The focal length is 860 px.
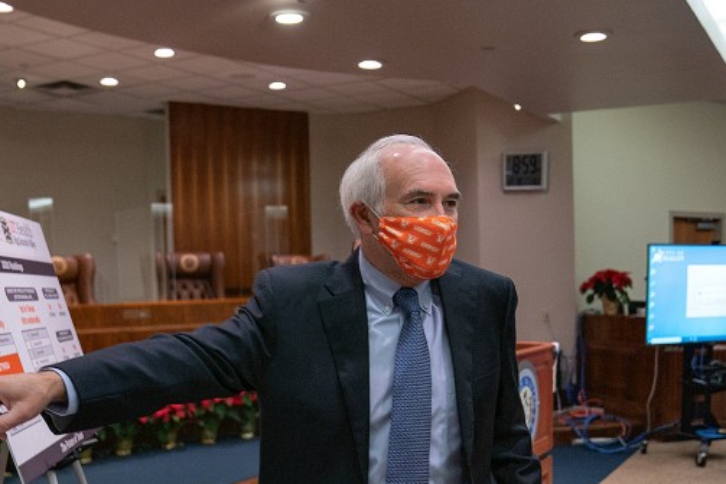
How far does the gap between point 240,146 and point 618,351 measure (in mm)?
5657

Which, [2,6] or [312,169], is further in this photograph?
[312,169]

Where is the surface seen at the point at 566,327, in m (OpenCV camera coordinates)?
(2.24, 0.95, 9.41)

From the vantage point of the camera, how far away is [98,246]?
12203 mm

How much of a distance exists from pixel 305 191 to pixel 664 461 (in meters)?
6.52

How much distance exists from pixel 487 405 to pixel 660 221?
951cm

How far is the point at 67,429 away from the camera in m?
1.32

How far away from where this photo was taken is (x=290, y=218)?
1169 centimetres

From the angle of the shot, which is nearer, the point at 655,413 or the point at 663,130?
the point at 655,413

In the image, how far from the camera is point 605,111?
10.2m

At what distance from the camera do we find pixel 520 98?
7.89 metres

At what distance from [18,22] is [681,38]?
516cm

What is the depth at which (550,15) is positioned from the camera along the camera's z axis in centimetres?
522

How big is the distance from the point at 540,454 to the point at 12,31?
594cm

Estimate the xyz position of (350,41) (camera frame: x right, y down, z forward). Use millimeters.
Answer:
(-88, -1328, 5862)

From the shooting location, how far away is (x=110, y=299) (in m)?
11.4

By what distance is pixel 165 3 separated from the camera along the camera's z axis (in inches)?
196

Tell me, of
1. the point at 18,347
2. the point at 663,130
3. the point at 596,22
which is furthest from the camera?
the point at 663,130

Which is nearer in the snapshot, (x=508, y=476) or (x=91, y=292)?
(x=508, y=476)

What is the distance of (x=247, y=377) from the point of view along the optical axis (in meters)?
1.62

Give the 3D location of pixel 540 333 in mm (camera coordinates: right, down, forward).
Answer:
(1938, 1002, 9333)

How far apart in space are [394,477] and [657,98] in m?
6.91

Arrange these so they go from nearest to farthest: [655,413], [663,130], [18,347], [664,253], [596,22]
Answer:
[18,347]
[596,22]
[664,253]
[655,413]
[663,130]
